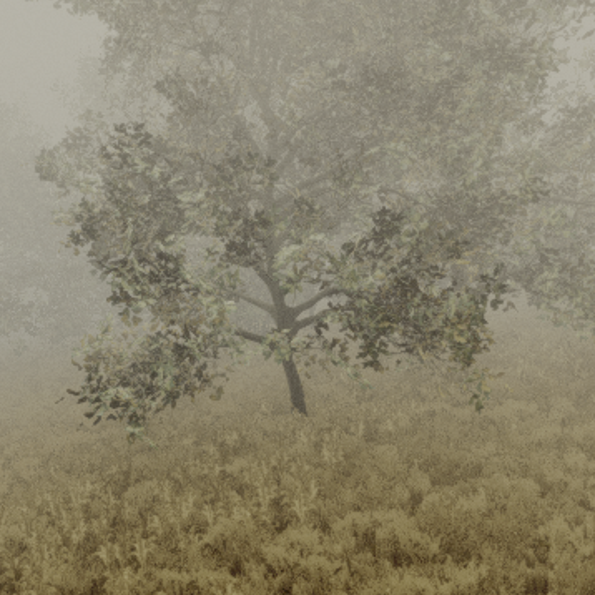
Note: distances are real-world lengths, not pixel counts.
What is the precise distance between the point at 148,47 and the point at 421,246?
7711 millimetres

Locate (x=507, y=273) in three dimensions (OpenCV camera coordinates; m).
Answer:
(5.65, -0.75, 15.79)

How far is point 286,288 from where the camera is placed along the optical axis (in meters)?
9.45

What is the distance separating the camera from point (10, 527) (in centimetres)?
785

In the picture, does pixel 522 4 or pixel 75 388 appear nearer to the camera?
pixel 522 4

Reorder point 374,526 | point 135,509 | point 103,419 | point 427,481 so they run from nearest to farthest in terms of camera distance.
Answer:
point 374,526
point 135,509
point 427,481
point 103,419

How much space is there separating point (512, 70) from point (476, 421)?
7.12 metres

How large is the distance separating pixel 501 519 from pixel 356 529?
1816 millimetres

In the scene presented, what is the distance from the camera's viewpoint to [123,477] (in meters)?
9.76

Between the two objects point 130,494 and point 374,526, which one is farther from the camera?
point 130,494

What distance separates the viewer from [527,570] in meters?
6.27

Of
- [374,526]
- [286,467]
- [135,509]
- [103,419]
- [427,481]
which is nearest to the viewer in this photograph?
[374,526]

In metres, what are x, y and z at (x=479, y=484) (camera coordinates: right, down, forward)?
(2.66, 2.79, 8.85)

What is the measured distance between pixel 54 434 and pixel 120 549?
308 inches

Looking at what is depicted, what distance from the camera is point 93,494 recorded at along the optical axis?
946cm

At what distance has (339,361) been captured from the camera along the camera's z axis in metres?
10.2

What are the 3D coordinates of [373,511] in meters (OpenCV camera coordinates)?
(0.99, 3.01, 8.11)

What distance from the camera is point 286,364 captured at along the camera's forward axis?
13.6 meters

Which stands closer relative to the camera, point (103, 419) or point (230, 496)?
point (230, 496)

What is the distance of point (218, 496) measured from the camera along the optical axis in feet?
28.9

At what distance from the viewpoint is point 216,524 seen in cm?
763

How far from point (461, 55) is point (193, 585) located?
10027 mm

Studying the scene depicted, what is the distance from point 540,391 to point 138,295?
8963mm
